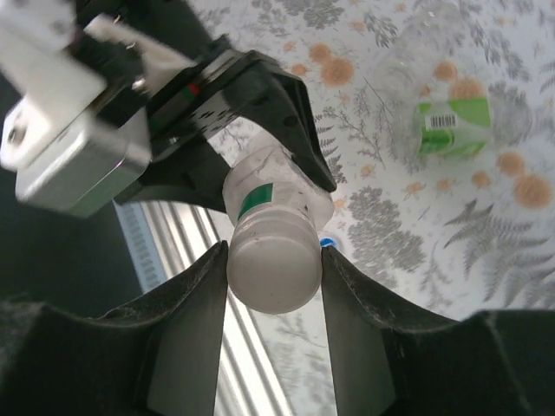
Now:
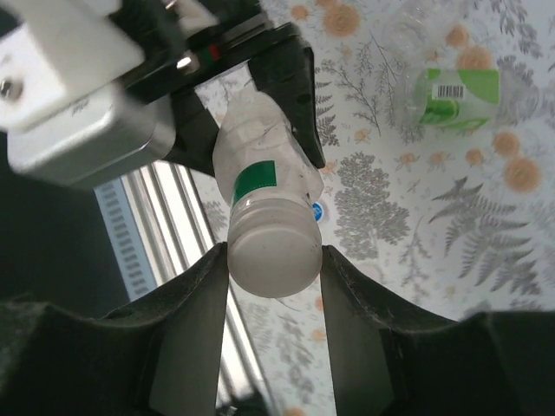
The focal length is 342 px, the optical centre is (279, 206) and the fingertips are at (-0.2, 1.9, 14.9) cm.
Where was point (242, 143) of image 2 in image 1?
[246, 173]
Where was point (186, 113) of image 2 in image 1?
[197, 157]
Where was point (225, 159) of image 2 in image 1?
[233, 191]
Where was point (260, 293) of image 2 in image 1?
[264, 308]
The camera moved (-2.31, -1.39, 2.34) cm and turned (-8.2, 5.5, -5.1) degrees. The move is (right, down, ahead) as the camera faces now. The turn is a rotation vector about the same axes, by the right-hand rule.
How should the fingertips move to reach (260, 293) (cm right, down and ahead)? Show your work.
Match in image 1: (264, 308)
Lens distortion: small
With the camera's turn undone = (264, 308) rotated by (8.2, -5.5, 5.1) degrees = (225, 254)
Shift in y = 254 - 293 = -39 px
Pixels from centre = 254 - 206 = 48 px
Depth = (focal length * move down - pixels from centre * move ahead) / shift = (342 * (-1.39) - 48 * 2.34) / (-39) = (-475.38 - 112.32) / (-39) = -587.7 / (-39) = 15.1 cm
Right of the camera = (x - centre x) * depth / focal length = (260 - 279) * 15.1 / 342 = -0.8 cm
Down from the camera = (y - centre y) * depth / focal length = (293 - 206) * 15.1 / 342 = 3.8 cm
From the fingertips = (right, down, depth) - fingertips = (-0.8, 3.8, 15.1) - (-0.2, 1.9, 14.9) = (-0.6, 1.9, 0.2) cm
Would the fingertips close on that exact spot? maybe
